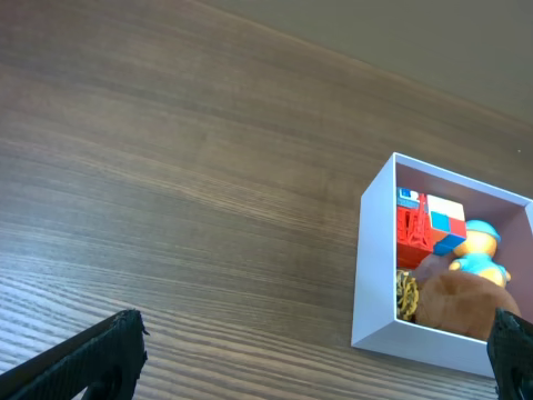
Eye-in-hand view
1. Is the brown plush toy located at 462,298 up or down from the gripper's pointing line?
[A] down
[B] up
A
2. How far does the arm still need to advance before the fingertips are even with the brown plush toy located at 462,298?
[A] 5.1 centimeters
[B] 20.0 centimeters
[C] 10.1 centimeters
B
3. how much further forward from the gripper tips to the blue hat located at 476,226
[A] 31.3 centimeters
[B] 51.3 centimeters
A
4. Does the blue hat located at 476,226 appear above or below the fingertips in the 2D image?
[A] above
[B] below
A
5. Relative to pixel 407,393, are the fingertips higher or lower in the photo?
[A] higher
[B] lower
A
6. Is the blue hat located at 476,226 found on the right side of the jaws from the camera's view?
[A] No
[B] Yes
B
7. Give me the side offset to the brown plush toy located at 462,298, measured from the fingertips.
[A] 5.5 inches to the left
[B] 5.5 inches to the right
B
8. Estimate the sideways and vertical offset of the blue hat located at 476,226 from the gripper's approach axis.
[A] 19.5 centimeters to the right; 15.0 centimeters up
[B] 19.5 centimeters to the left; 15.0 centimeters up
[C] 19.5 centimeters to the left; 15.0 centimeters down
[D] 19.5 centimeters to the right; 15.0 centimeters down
D
